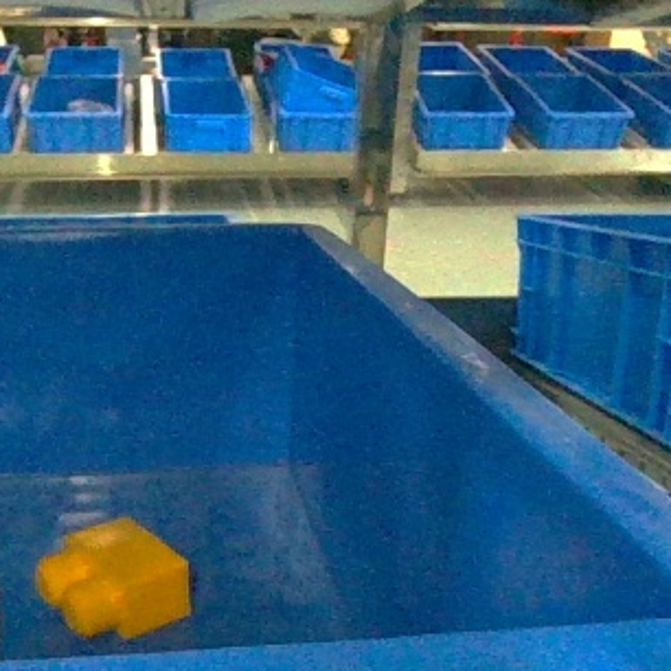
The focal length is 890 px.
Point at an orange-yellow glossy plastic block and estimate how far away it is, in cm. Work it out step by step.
Position in the image: (115, 577)
Edges: (49, 603), (184, 558)
Apparent size = √((184 - 49)² + (603 - 558)²) = 142 px
Physical size ≈ 6.9 cm
Depth = focal length × physical size / apparent size = 890 × 6.9 / 142 = 43.2 cm
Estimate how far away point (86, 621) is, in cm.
41.1
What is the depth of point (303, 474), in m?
0.543
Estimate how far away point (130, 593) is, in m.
0.415
